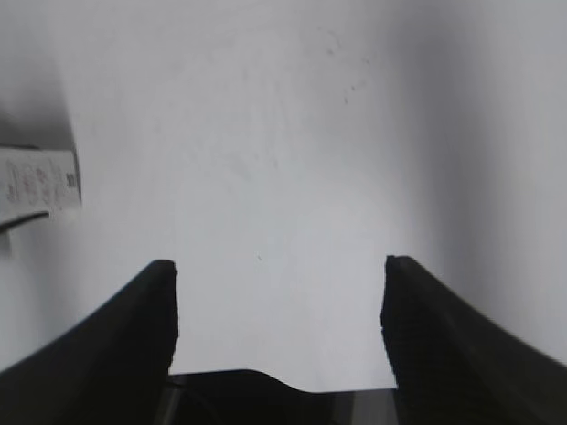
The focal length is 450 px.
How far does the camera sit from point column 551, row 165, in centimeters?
Around 32.1 cm

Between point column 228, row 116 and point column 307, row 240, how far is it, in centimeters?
Around 12.2 cm

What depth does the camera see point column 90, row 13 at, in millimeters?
Around 384 mm

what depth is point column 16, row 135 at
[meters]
Around 0.419 m

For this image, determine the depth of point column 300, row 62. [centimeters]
Around 35.0 cm

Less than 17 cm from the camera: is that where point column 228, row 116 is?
No

